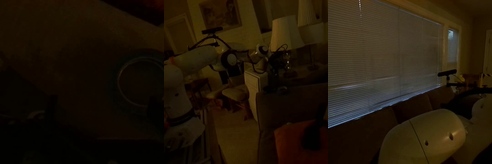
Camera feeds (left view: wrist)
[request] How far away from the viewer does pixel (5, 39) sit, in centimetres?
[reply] 37.8 centimetres.
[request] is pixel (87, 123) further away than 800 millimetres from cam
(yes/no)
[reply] No.
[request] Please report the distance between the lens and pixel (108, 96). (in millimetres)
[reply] 317 millimetres.
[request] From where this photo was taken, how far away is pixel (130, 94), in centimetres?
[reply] 31.8 centimetres.
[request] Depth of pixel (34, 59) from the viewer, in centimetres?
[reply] 35.8 centimetres.
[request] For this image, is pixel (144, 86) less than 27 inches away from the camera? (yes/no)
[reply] Yes.
